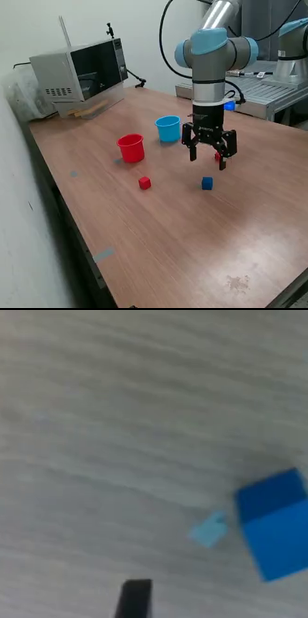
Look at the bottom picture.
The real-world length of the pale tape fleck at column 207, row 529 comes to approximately 15 millimeters.
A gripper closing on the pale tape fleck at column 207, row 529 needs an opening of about 10 millimeters.
